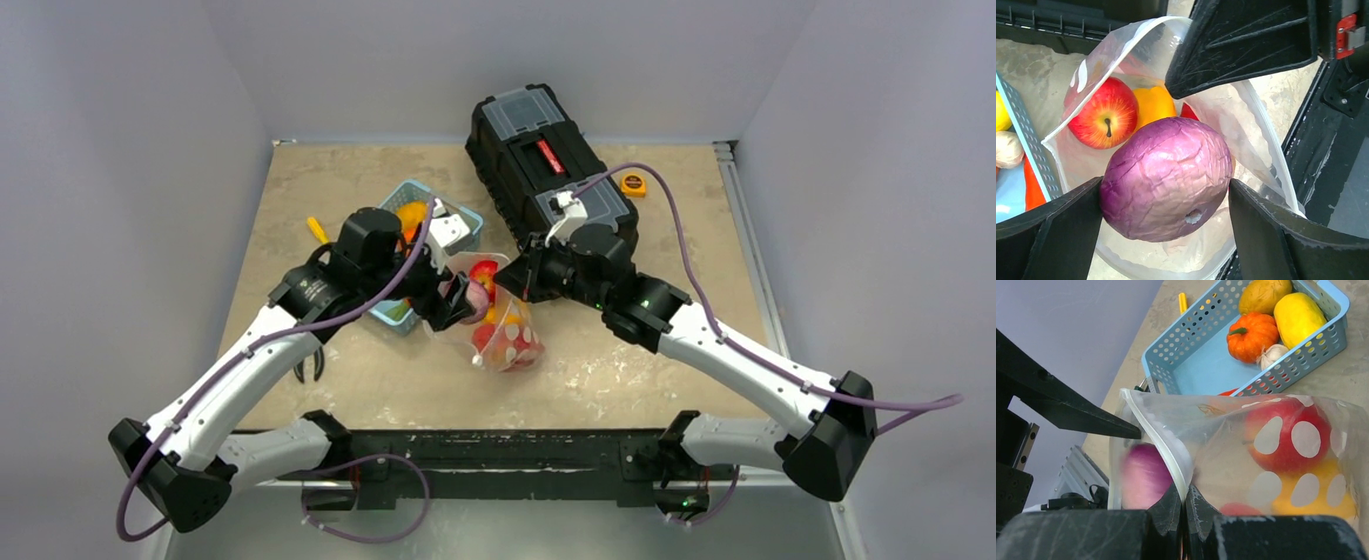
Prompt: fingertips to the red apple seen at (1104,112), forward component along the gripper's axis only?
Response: 0.099 m

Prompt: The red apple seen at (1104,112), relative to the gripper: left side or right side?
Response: left

